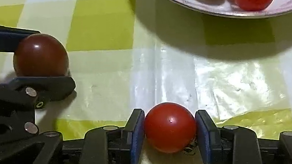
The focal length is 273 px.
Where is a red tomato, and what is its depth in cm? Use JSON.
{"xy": [170, 127], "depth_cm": 13.3}
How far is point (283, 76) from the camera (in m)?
0.185
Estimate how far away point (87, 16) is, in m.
0.222
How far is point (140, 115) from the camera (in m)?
0.135
